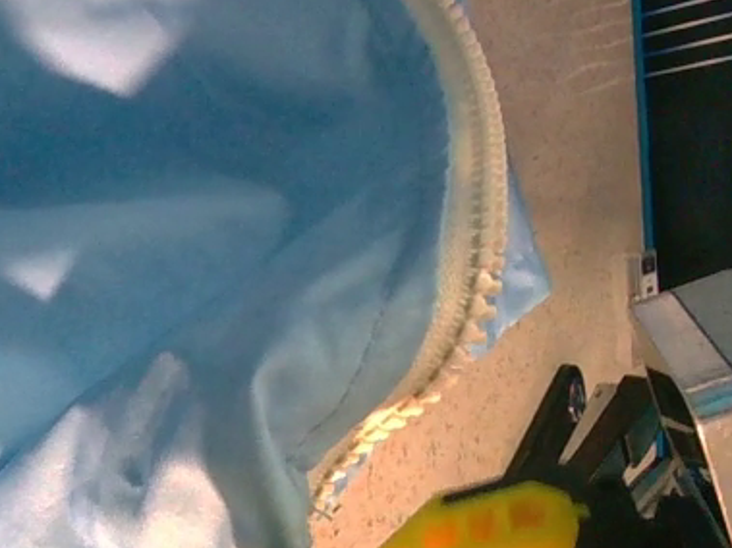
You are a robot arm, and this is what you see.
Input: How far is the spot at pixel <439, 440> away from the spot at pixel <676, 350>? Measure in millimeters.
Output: 224 millimeters
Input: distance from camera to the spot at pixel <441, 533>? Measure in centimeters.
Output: 20.0 centimeters
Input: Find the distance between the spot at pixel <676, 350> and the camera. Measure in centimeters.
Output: 14.8 centimeters
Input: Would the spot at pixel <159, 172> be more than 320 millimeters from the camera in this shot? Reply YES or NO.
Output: NO
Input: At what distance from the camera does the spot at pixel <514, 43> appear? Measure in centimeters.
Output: 46.7 centimeters
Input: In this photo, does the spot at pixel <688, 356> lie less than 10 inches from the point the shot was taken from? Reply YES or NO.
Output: YES
